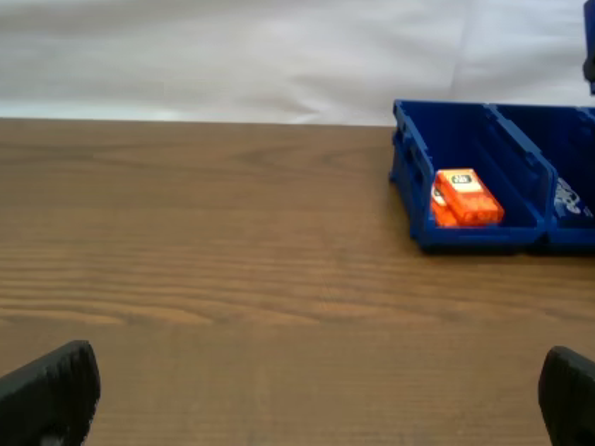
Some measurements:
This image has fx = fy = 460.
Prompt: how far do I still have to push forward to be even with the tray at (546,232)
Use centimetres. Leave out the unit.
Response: 25.7

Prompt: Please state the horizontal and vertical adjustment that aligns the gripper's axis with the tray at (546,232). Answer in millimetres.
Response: 172 right, 108 down

